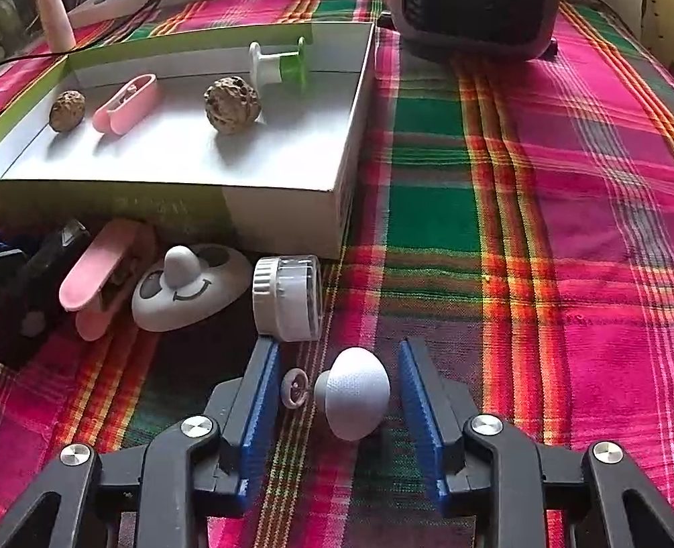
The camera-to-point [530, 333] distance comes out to 13.1 centimetres.
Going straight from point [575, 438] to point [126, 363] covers 15.4 centimetres.
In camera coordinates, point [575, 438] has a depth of 10.7 centimetres.
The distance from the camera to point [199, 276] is 12.8 centimetres.
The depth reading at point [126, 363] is 13.3 centimetres.
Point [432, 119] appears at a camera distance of 20.3 centimetres.
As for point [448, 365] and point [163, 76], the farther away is point [163, 76].
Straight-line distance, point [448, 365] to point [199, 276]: 8.5 centimetres.
